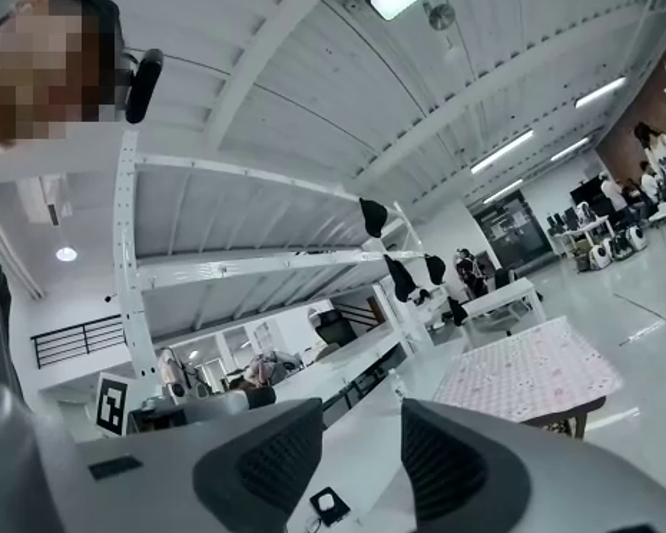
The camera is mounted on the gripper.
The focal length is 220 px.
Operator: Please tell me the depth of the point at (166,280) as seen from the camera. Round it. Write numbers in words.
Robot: forty-six centimetres
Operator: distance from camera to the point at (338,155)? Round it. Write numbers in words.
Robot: two hundred thirty-five centimetres
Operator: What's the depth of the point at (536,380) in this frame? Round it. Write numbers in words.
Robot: fifty-one centimetres
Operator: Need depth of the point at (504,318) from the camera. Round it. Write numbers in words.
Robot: one hundred eighty-one centimetres
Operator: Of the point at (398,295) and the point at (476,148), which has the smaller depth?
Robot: the point at (398,295)
